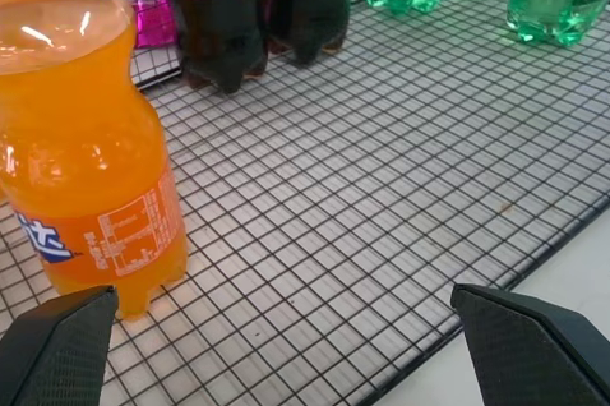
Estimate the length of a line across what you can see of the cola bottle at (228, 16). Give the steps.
Physical size ~ 5.5 cm
Edge pixels: (175, 18), (263, 15)
Size in the image = sqrt((263 - 175)**2 + (18 - 15)**2) = 88 px
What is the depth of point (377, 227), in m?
0.256
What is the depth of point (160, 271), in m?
0.217
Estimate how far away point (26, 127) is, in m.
0.160
